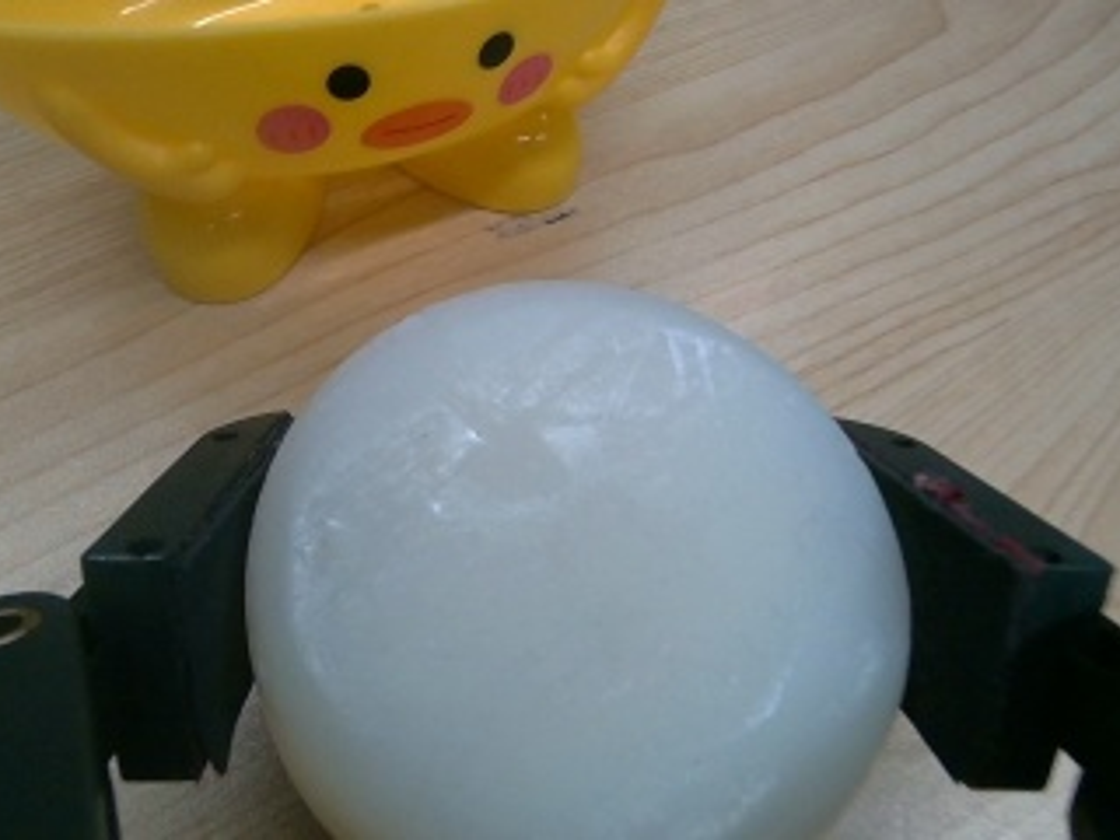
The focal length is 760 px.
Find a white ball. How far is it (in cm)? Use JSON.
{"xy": [582, 596], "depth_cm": 6.7}
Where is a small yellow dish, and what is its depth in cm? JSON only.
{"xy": [232, 96], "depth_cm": 9.5}
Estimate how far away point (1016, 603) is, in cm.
6.6
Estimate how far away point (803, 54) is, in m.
0.186
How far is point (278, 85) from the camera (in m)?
0.095
